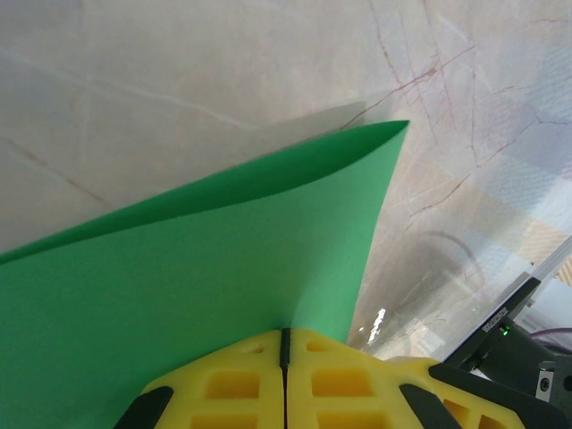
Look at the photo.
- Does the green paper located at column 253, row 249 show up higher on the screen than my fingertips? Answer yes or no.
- Yes
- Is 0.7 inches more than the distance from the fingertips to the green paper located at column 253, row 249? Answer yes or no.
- No
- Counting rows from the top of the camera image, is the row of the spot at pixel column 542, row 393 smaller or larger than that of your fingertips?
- Larger
